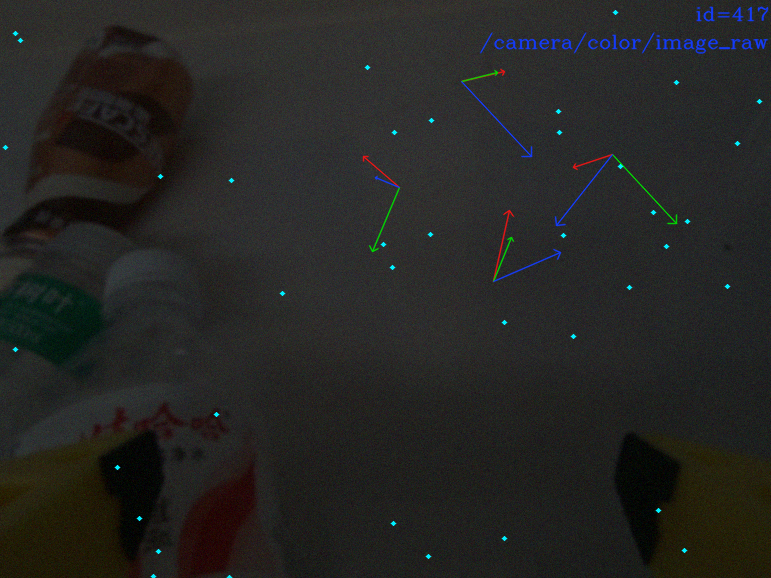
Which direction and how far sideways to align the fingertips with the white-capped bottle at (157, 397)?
5.5 cm left.
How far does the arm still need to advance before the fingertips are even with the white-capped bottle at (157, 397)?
About 1.9 cm.
